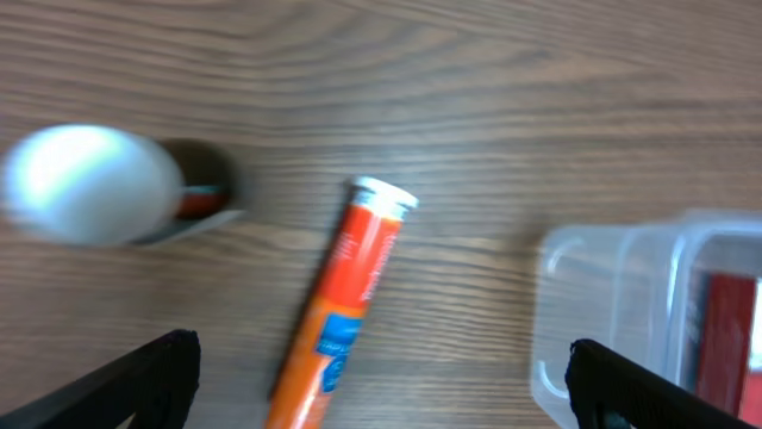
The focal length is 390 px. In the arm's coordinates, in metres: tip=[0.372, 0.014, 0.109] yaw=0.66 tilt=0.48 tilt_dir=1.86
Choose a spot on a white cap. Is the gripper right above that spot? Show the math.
White cap: at (93, 180)
Going straight down, the gripper lands at: (344, 284)
Offset right in the image ≈ -0.069 m
Offset up in the image ≈ 0.042 m
Image right, in the arm's axes = (cos(yaw), sin(yaw)) = (cos(0.66), sin(0.66)) = (0.790, 0.613)
Image up, in the arm's axes = (-sin(yaw), cos(yaw)) = (-0.613, 0.790)
Move = offset right · image right + offset up · image up = -0.069 · (0.790, 0.613) + 0.042 · (-0.613, 0.790) = (-0.080, -0.009) m
Goal = tip + move = (0.372, 0.014) + (-0.080, -0.009) = (0.292, 0.005) m
Length of the move = √((-0.080)² + (-0.009)²) = 0.081 m
Lined up (within 0.02 m)? 0.081 ≥ 0.02, so no
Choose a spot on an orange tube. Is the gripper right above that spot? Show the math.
Orange tube: at (382, 203)
Going straight down, the gripper lands at: (344, 284)
Offset right in the image ≈ 0.018 m
Offset up in the image ≈ 0.039 m
Image right, in the arm's axes = (cos(yaw), sin(yaw)) = (cos(0.66), sin(0.66)) = (0.790, 0.613)
Image up, in the arm's axes = (-sin(yaw), cos(yaw)) = (-0.613, 0.790)
Move = offset right · image right + offset up · image up = 0.018 · (0.790, 0.613) + 0.039 · (-0.613, 0.790) = (-0.010, 0.042) m
Goal = tip + move = (0.372, 0.014) + (-0.010, 0.042) = (0.362, 0.056) m
Length of the move = √((-0.010)² + 0.042²) = 0.043 m
Lined up (within 0.02 m)? 0.043 ≥ 0.02, so no
